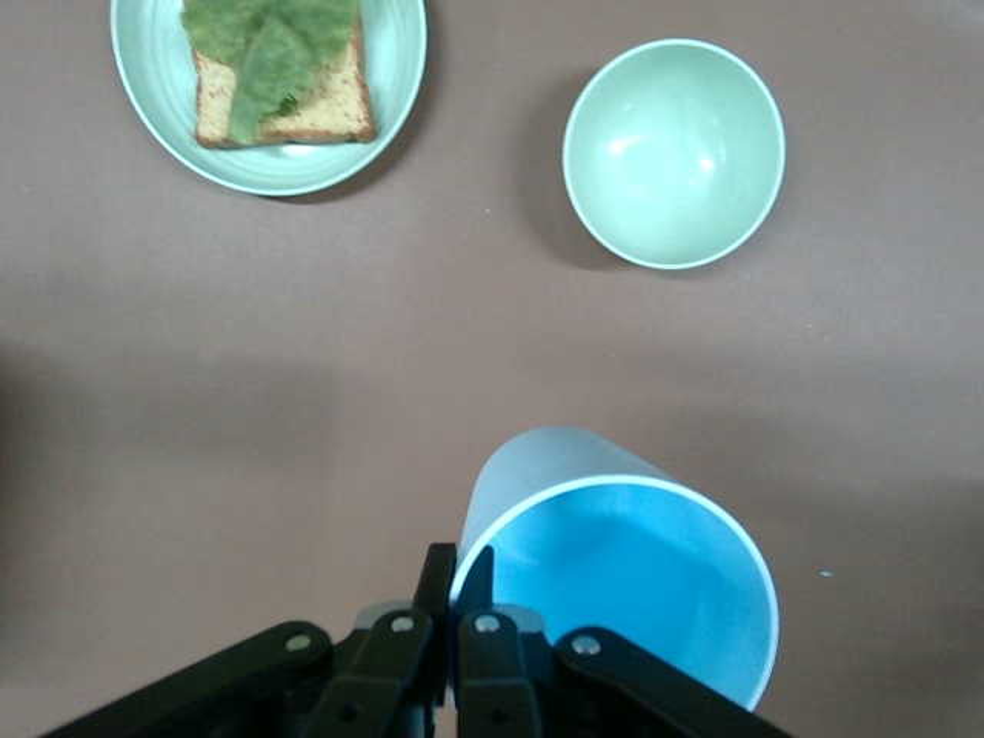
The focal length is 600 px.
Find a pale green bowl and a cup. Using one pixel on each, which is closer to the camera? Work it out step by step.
Pale green bowl: pixel (674, 142), depth ~ 40.0 cm
Cup: pixel (603, 541), depth ~ 21.5 cm
Comparison: 21.5 < 40.0
Closer: cup
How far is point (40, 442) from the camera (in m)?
0.440
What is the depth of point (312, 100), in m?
0.384
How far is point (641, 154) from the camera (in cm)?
40.1
